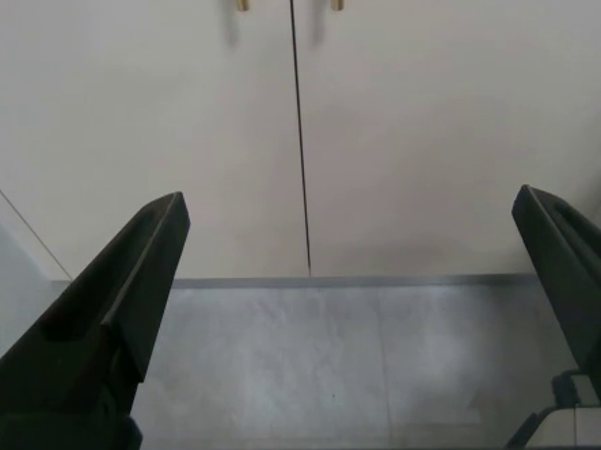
Measured from the camera, the spot at <406, 33> is 0.394 m away.
In the real scene, the spot at <487, 292> and the spot at <231, 27> are separated by 0.636 m, point to point.
The spot at <314, 90> appears at a camera distance of 0.441 m.
In the depth comparison of the spot at <231, 27> and the spot at <6, 304>, the closer one is the spot at <231, 27>.
The spot at <228, 83> appears at a camera distance of 0.437 m.
